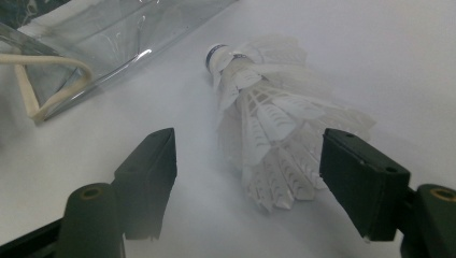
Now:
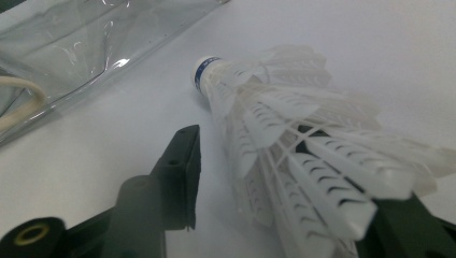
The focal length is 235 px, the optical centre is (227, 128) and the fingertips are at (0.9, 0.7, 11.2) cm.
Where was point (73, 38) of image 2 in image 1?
[115, 28]
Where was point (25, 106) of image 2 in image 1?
[77, 83]
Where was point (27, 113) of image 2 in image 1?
[78, 88]
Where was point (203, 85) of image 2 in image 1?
[211, 68]
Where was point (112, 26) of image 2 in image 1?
[144, 20]
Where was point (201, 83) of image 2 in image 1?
[210, 66]
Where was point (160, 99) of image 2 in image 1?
[180, 79]
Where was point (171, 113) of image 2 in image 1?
[187, 90]
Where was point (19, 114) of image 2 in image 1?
[73, 88]
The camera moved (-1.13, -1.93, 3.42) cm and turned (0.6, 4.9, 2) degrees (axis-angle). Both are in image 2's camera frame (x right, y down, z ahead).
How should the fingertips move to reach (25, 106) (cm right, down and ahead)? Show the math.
In image 1: (77, 83)
Lens distortion: small
Corrected for the turn = (77, 83) rotated by (-0.6, -4.9, -2) degrees = (46, 89)
Disparity in x = 46 - 25 = 21 px
Pixels from centre = 46 - 227 = -181 px
Depth = (focal length * move right - pixels from centre * move ahead) / disparity = (235 * (-1.13) - (-181) * 3.42) / 21 = (-265.55 - (-619.02)) / 21 = 353.47 / 21 = 16.8 cm
Right of the camera ≈ -14.7 cm
Down from the camera ≈ -1.6 cm
Offset = (right, down, depth) - fingertips = (-14.7, -1.6, 16.8) - (0.9, 0.7, 11.2) = (-15.6, -2.3, 5.6) cm
If I closed now, would that point be between the fingertips? no
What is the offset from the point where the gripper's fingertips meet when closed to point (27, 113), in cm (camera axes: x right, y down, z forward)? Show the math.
In image 1: (78, 88)
Lens distortion: small
Corrected for the turn = (78, 88) rotated by (-0.6, -4.9, -2) degrees = (47, 94)
Disparity in x = 47 - 27 = 20 px
Pixels from centre = 47 - 227 = -180 px
Depth = (focal length * move right - pixels from centre * move ahead) / disparity = (235 * (-1.13) - (-180) * 3.42) / 20 = (-265.55 - (-615.6)) / 20 = 350.05 / 20 = 17.5 cm
Right of the camera ≈ -15.1 cm
Down from the camera ≈ -1.1 cm
Offset = (right, down, depth) - fingertips = (-15.1, -1.1, 17.5) - (0.9, 0.7, 11.2) = (-16.0, -1.8, 6.3) cm
If I closed now, would that point be between the fingertips? no
